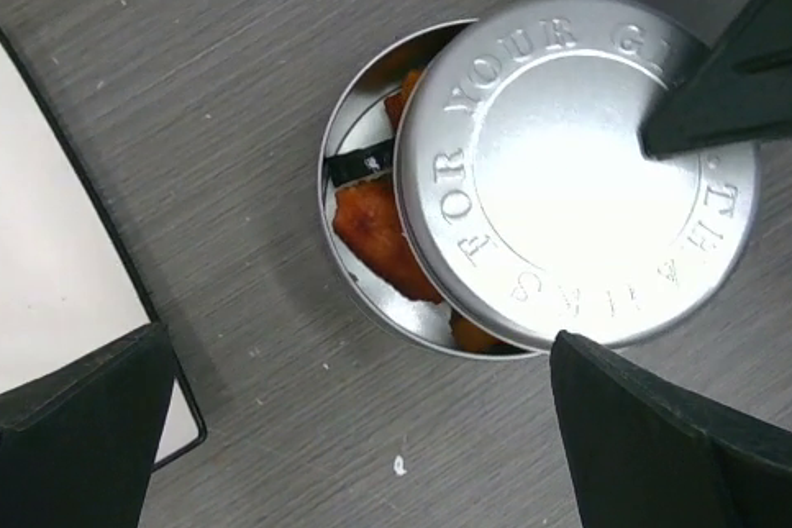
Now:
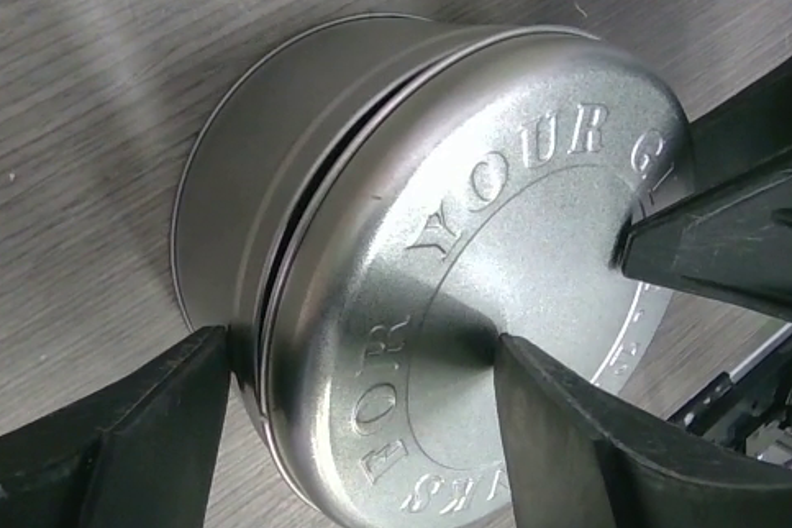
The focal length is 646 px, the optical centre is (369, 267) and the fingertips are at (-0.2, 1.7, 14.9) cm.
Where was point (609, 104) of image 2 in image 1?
[567, 16]
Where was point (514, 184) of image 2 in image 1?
[509, 70]
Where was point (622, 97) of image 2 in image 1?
[580, 11]
